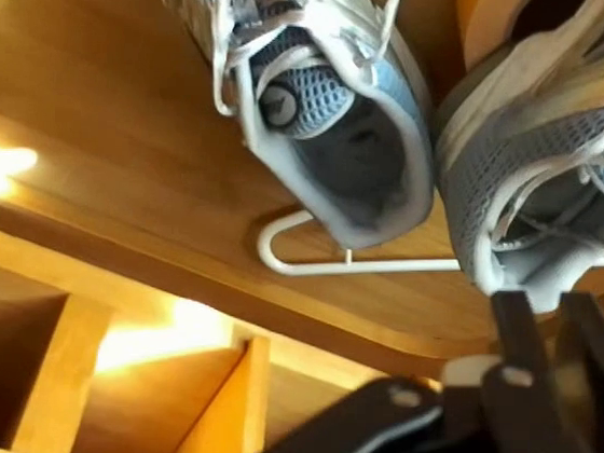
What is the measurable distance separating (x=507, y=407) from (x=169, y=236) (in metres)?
0.410

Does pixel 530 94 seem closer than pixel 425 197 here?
Yes

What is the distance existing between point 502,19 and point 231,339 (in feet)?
0.614

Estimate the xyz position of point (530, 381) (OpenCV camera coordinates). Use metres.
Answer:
(0.036, 0.025, 0.122)

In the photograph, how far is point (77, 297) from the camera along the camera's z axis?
318mm

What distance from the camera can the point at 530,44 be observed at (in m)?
0.346

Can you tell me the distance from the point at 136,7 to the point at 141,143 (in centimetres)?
8.2

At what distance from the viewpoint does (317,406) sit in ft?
1.182

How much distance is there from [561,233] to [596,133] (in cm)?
7.2

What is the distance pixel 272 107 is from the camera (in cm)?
33.7

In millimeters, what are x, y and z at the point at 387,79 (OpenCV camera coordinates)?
(36, -61, 330)

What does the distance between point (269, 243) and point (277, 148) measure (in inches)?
6.07

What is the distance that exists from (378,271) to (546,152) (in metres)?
0.234

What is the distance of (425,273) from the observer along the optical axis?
521 millimetres

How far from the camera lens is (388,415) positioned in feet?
0.370

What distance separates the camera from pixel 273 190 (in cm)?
48.4

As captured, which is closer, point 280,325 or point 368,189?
point 368,189

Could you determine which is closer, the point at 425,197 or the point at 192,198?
the point at 425,197

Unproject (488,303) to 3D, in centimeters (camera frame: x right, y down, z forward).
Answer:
(12.9, 5.3, 53.6)

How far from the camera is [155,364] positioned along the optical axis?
0.344 meters

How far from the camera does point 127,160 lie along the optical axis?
1.557ft

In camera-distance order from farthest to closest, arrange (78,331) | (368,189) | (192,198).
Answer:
(192,198)
(368,189)
(78,331)

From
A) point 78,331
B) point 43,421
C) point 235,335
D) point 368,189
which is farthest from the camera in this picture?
point 368,189
